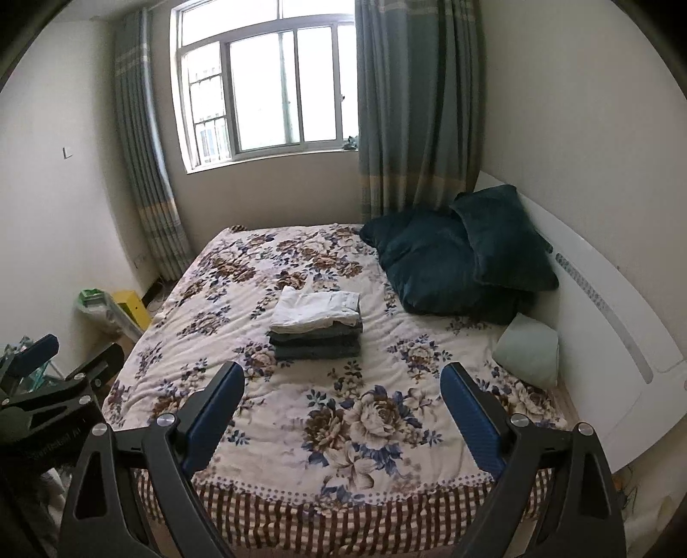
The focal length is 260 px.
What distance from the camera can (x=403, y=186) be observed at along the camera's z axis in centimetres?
165.0

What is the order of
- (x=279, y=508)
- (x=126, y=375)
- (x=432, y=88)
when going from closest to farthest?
1. (x=279, y=508)
2. (x=126, y=375)
3. (x=432, y=88)

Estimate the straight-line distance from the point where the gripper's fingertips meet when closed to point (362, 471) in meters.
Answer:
0.653

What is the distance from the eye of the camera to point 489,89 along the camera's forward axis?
45.43 inches

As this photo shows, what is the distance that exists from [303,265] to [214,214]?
116.1 cm

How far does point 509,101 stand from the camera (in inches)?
39.53

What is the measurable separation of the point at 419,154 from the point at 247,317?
4.760ft

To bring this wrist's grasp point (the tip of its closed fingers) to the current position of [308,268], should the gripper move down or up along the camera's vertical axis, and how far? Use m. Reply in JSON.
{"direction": "up", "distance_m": 0.170}

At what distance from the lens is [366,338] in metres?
0.981

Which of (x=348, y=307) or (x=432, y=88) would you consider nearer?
(x=348, y=307)

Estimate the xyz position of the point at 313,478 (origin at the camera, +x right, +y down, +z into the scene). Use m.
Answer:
(-0.064, 0.495, 0.588)

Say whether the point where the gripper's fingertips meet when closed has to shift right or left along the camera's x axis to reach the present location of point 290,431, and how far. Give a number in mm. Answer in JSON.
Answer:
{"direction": "left", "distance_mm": 140}

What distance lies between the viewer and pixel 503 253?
915mm

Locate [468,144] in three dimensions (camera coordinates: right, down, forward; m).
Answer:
(0.889, -1.020, 1.442)

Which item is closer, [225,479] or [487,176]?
[225,479]

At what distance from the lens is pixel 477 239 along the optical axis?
1.010 meters

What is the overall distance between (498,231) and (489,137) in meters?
0.910

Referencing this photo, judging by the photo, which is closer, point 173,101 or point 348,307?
point 348,307

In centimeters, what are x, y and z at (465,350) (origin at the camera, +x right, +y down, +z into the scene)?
(47.8, 21.2, 90.1)

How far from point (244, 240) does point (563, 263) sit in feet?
5.921

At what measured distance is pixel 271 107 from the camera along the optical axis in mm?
1586

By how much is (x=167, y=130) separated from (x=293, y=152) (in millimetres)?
1131

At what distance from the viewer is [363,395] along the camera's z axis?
0.796 meters

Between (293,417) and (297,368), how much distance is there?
0.613 feet

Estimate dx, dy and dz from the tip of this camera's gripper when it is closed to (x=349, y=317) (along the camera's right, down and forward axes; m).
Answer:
(0.037, 0.041, 0.740)

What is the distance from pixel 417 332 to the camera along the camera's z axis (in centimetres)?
98.7

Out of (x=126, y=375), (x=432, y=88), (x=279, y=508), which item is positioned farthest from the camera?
(x=432, y=88)
